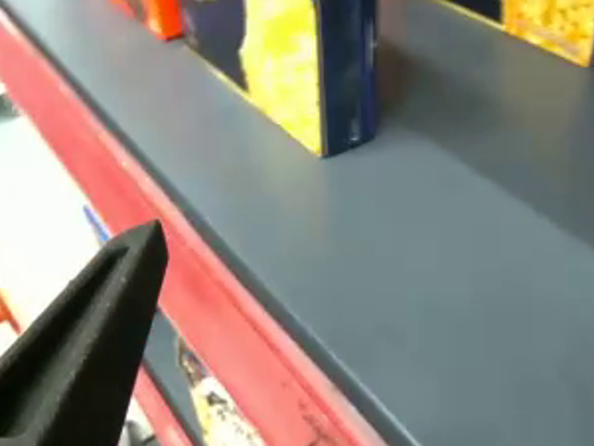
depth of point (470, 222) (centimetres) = 30
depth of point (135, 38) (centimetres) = 46
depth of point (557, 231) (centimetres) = 29
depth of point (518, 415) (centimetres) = 22
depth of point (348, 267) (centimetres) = 29
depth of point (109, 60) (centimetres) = 43
